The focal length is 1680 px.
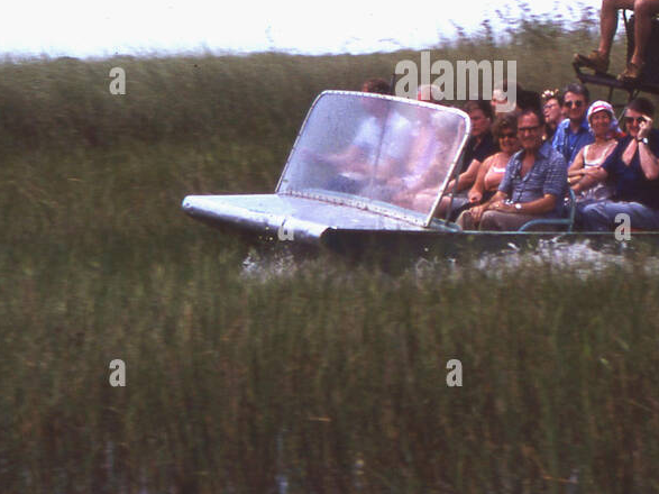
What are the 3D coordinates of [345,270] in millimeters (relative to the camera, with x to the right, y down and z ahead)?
(82, 118, 8709)

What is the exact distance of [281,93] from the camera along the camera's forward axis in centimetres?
2152

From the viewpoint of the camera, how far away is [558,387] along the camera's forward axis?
23.2 feet

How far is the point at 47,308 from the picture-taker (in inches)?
351

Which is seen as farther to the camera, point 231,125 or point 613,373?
point 231,125

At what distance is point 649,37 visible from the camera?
1017 centimetres

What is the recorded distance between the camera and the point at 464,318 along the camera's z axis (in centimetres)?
806

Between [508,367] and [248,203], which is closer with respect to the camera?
[508,367]

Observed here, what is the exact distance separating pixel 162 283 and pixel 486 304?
6.44ft

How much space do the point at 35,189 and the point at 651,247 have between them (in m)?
8.88

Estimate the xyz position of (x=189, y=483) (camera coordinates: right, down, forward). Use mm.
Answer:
(-518, 877, 6379)

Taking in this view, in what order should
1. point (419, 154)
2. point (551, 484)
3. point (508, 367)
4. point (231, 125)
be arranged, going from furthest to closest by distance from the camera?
point (231, 125) → point (419, 154) → point (508, 367) → point (551, 484)

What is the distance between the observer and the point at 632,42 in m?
10.4

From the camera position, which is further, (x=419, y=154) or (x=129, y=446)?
(x=419, y=154)

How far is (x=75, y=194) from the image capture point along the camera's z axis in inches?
643

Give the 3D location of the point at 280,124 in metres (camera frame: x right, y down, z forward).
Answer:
(-0.61, -1.52, 20.80)

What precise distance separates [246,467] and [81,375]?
4.07ft

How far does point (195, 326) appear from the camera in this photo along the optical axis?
8018 millimetres

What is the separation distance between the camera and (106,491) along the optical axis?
250 inches

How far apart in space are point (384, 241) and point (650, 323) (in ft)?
4.98

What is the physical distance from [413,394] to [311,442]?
62cm

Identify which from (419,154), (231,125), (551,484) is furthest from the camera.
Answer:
(231,125)

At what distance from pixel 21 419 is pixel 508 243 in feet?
9.85
